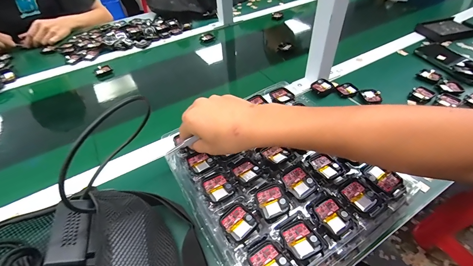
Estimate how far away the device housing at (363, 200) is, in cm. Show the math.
Edge pixels: (343, 185), (376, 212)
Physical size ~ 5.6 cm
Size in pixels = sqrt((376 - 343)**2 + (212 - 185)**2) = 43 px
Focal length ~ 240 px
Distance from the camera = focal length * physical size / size in pixels = 240 * 5.6 / 43 = 31.3 cm
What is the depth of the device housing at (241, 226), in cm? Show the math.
Edge pixels: (227, 211), (250, 234)
Physical size ~ 3.9 cm
Size in pixels = sqrt((250 - 227)**2 + (234 - 211)**2) = 33 px
Distance from the camera = focal length * physical size / size in pixels = 240 * 3.9 / 33 = 28.4 cm
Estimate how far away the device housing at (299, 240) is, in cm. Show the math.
Edge pixels: (287, 226), (313, 255)
Physical size ~ 4.5 cm
Size in pixels = sqrt((313 - 287)**2 + (255 - 226)**2) = 39 px
Distance from the camera = focal length * physical size / size in pixels = 240 * 4.5 / 39 = 27.7 cm
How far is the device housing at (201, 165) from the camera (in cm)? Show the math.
Edge pixels: (190, 168), (212, 157)
Physical size ~ 3.7 cm
Size in pixels = sqrt((212 - 190)**2 + (168 - 157)**2) = 25 px
Distance from the camera = focal length * physical size / size in pixels = 240 * 3.7 / 25 = 35.5 cm
